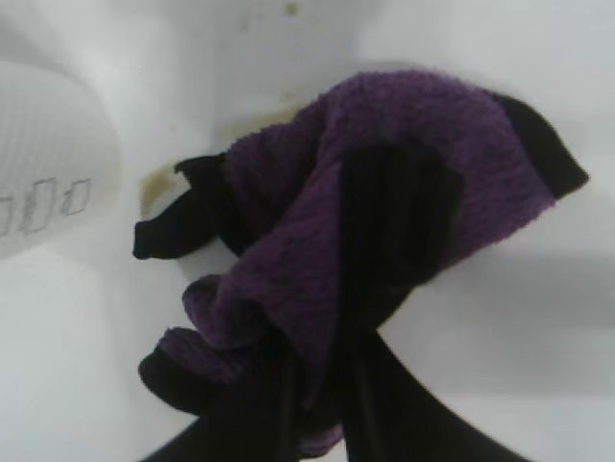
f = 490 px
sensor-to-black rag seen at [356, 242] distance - 10.4 centimetres
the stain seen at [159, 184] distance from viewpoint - 15.7 centimetres
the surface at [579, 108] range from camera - 11.0 centimetres
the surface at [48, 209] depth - 13.3 centimetres
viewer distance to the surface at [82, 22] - 15.8 centimetres
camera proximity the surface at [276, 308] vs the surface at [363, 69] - the surface at [276, 308]
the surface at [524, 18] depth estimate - 11.1 centimetres
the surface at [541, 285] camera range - 11.9 centimetres
